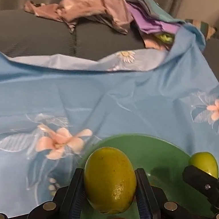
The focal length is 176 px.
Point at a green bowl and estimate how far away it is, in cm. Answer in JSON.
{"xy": [166, 152], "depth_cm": 28.6}
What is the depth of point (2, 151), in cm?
25.5
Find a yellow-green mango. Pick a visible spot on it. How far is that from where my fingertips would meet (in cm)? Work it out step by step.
Where the fingertips would meet: at (110, 173), depth ≈ 13.1 cm
Yellow-green mango: at (110, 179), depth ≈ 9.8 cm
Forward = object depth − fingertip depth = 9.8 − 13.1 = -3.3 cm
Right of the fingertips ≈ 0.0 cm
Down from the fingertips ≈ -0.5 cm
Total distance = √(forward² + right² + down²) = √((-3.3)² + 0.0² + (-0.5)²) = 3.3 cm
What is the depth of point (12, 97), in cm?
38.9
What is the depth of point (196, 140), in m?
0.460
